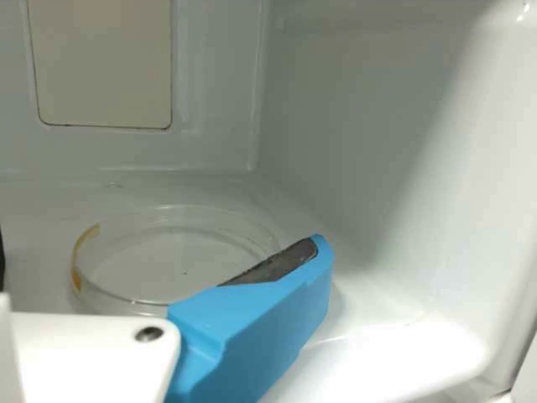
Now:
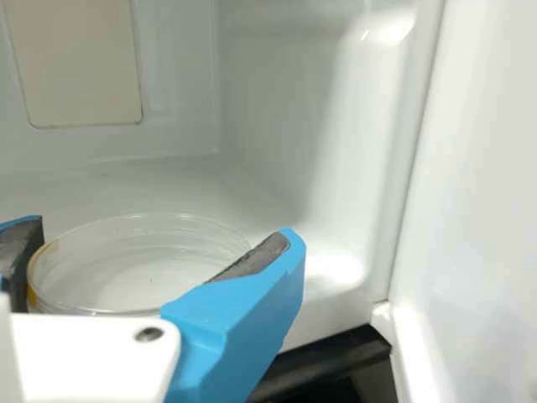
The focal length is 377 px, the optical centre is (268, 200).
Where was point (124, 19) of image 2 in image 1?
out of view
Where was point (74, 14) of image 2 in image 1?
out of view
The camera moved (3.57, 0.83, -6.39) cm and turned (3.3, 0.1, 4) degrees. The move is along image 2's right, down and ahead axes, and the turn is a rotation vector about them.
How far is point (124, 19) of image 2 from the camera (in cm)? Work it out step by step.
Match in image 1: out of view, so can't triangulate
Depth ≈ 33.3 cm
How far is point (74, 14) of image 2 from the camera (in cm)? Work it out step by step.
Match in image 1: out of view, so can't triangulate
Depth ≈ 32.2 cm
